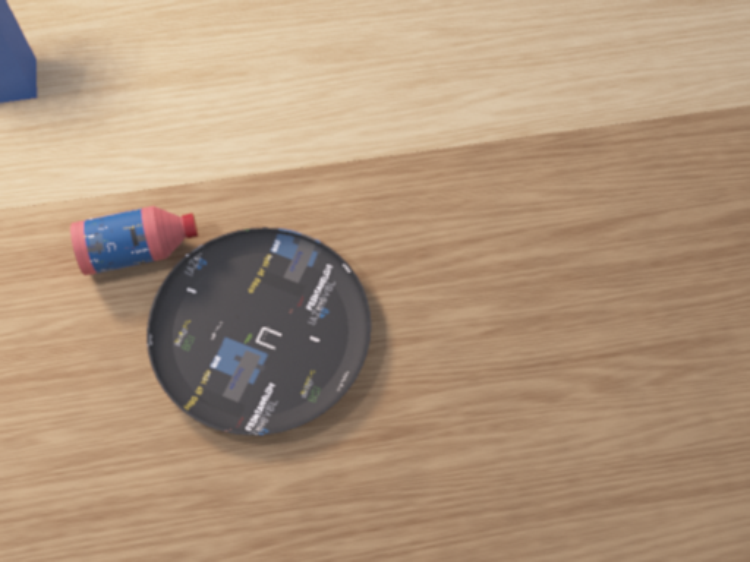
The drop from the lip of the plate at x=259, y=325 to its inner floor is 0.017m.
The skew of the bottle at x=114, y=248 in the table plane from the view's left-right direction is 14 deg.
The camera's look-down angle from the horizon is 65 deg.
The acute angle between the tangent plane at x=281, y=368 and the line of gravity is 90 deg.
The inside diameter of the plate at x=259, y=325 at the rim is 0.256m.
